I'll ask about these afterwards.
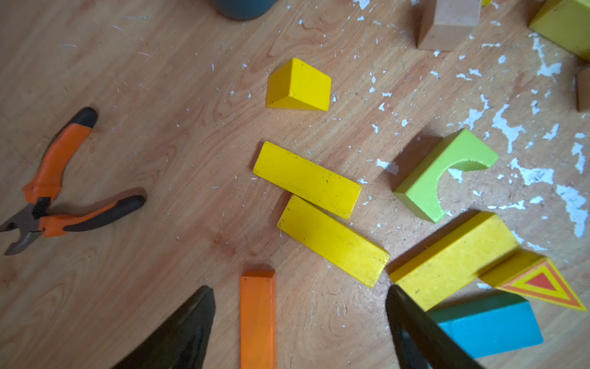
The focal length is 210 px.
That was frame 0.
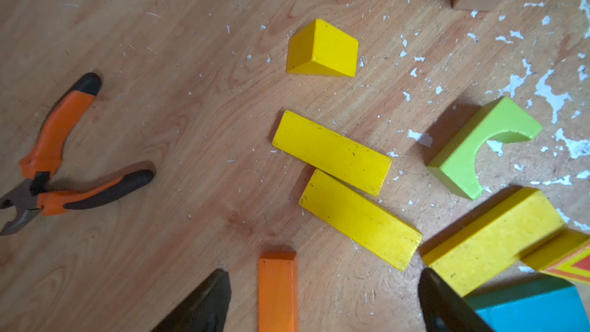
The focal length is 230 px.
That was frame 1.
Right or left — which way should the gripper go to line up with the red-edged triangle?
right
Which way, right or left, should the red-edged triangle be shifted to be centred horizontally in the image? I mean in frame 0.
left
